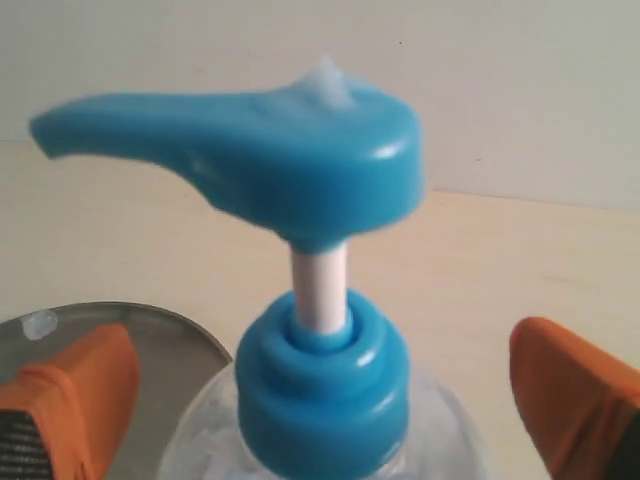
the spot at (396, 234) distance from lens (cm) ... 51
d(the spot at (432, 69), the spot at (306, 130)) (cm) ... 48
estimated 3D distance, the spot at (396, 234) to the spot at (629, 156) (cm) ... 25
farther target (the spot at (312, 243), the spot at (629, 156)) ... spot at (629, 156)
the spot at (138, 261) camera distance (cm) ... 48
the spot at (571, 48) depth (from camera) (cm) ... 46
